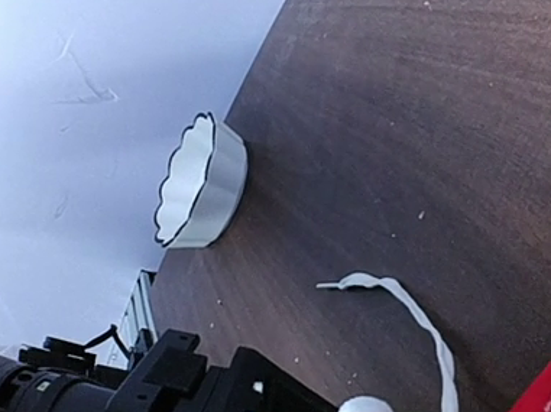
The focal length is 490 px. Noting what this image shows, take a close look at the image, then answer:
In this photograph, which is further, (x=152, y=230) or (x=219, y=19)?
(x=152, y=230)

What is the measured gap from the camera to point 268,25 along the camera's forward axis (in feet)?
1.938

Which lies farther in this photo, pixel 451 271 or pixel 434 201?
pixel 434 201

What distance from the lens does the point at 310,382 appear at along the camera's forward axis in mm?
286

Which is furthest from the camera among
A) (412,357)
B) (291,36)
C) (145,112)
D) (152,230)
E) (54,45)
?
(152,230)

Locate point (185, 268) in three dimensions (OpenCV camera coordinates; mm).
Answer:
(-98, 68, 530)

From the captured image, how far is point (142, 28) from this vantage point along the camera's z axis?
0.553m

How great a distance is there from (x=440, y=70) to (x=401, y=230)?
0.322ft

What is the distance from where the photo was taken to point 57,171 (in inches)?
23.46

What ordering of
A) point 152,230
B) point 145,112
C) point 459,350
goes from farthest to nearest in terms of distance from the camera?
point 152,230, point 145,112, point 459,350

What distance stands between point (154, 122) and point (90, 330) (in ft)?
1.098

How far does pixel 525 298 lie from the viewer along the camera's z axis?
17.9 centimetres

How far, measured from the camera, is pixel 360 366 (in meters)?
0.253

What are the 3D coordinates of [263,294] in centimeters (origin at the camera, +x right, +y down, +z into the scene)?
(-0.9, 6.6, 36.5)

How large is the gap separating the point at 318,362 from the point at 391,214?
0.099 meters

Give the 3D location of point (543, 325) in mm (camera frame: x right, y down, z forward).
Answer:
(103, 49, 168)

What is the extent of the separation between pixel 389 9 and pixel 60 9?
0.397m

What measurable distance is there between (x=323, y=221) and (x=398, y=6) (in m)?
0.166

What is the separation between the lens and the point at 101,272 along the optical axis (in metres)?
0.670

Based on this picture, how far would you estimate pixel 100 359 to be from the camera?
26.54 inches

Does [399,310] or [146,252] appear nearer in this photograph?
[399,310]

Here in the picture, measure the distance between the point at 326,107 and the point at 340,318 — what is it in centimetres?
17.0

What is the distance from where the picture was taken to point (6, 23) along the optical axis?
0.502m
